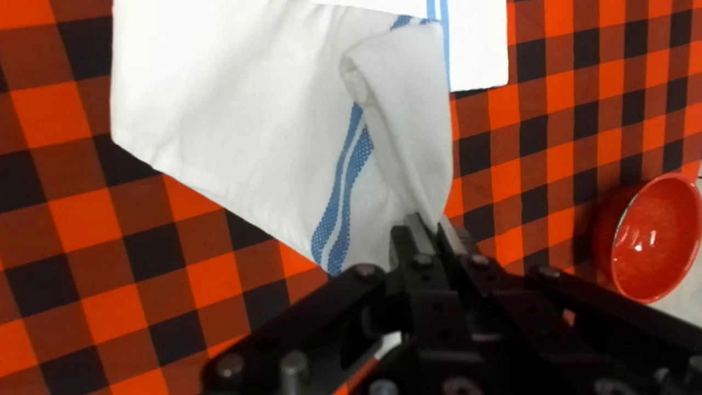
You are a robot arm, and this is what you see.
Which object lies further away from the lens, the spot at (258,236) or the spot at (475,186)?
spot at (475,186)
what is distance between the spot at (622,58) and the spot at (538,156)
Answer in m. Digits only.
0.16
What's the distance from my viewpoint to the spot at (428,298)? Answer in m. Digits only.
0.10
